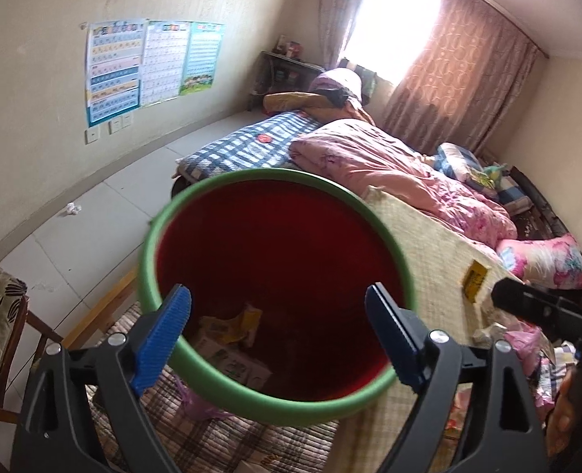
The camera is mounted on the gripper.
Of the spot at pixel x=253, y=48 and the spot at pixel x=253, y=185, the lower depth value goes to the spot at pixel x=253, y=185.
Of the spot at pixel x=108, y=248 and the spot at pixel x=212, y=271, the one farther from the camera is the spot at pixel x=108, y=248.
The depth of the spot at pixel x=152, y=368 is 6.6 centimeters.
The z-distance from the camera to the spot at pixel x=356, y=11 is 176.4 centimeters.
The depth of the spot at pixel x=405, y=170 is 113.1 centimeters.
